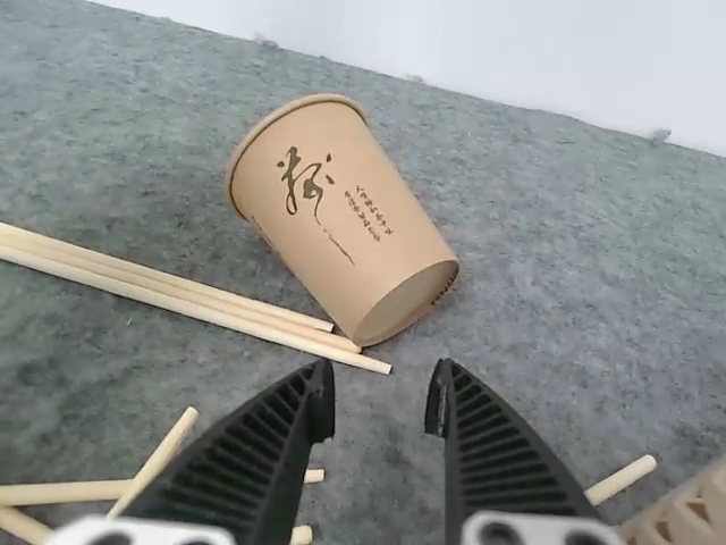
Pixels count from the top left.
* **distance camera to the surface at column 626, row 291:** 26.7 centimeters.
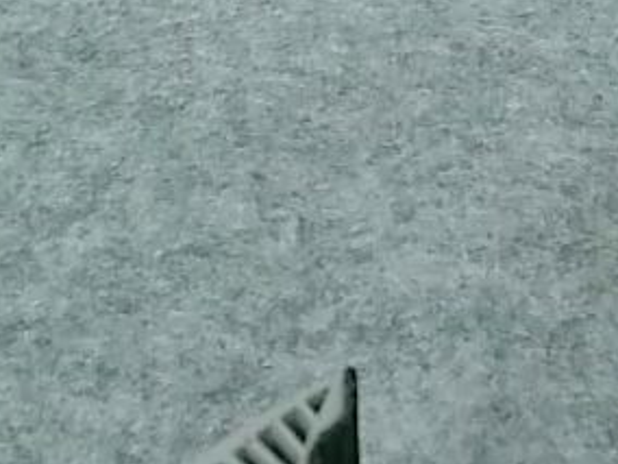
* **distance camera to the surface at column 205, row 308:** 21.3 centimeters.
